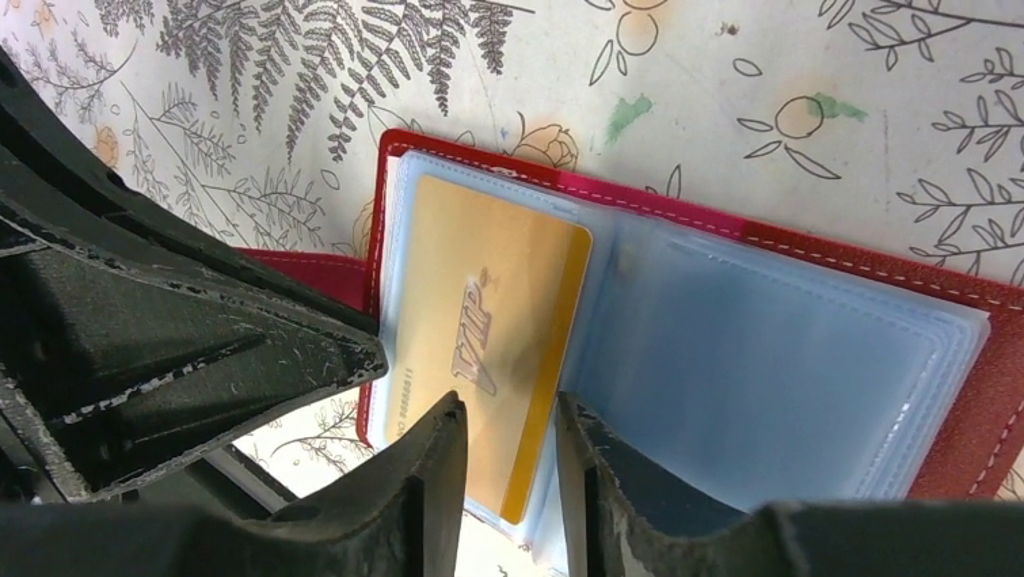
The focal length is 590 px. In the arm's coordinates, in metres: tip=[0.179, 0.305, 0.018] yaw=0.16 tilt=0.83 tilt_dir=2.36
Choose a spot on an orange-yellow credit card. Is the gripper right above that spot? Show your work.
Orange-yellow credit card: pixel (494, 254)
Spot straight below the gripper: (519, 400)
Offset right in the image: about -0.007 m
Offset up in the image: about 0.037 m
Image right, in the arm's axes = (cos(yaw), sin(yaw)) = (cos(0.16), sin(0.16)) = (0.987, 0.159)
Image up, in the arm's axes = (-sin(yaw), cos(yaw)) = (-0.159, 0.987)
Move = offset right * image right + offset up * image up = -0.007 * (0.987, 0.159) + 0.037 * (-0.159, 0.987) = (-0.013, 0.035) m
Goal = tip + move = (0.179, 0.305) + (-0.013, 0.035) = (0.166, 0.340) m
Length of the move = sqrt((-0.013)^2 + 0.035^2) = 0.037 m
Lined up (within 0.02 m)? 0.037 >= 0.02, so no
